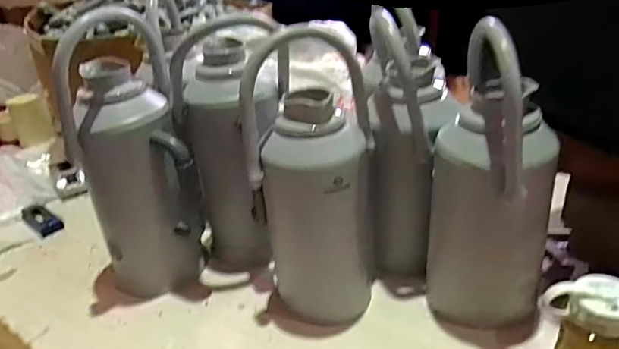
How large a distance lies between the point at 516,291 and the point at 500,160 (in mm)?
218

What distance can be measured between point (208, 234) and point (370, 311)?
0.36 meters

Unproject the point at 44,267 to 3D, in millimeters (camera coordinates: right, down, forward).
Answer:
(-514, 180, 985)

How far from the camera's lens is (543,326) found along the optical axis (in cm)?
76.3

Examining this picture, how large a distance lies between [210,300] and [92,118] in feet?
1.17

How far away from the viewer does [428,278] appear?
2.664 ft

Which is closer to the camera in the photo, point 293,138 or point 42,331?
point 293,138

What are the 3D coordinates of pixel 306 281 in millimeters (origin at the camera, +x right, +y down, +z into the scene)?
(-4, 168, 802)

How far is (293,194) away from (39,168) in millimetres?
921

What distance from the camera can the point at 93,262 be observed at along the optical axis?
0.98 meters

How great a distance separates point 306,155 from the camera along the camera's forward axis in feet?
2.23

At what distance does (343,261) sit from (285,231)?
9.9 centimetres

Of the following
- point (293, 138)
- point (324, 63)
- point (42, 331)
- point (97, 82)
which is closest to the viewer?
point (293, 138)

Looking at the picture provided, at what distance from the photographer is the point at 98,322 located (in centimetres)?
85.1

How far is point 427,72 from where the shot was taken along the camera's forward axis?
2.502ft

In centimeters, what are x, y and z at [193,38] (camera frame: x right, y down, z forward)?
(-16.4, -19.2, 71.6)

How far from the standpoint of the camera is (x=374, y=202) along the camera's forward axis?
2.783 ft

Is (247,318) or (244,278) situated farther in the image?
(244,278)

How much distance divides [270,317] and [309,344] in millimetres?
86

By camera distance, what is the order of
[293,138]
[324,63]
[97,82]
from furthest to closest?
[324,63] → [97,82] → [293,138]

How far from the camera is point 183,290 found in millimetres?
908

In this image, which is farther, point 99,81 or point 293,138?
point 99,81

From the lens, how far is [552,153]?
65.5cm
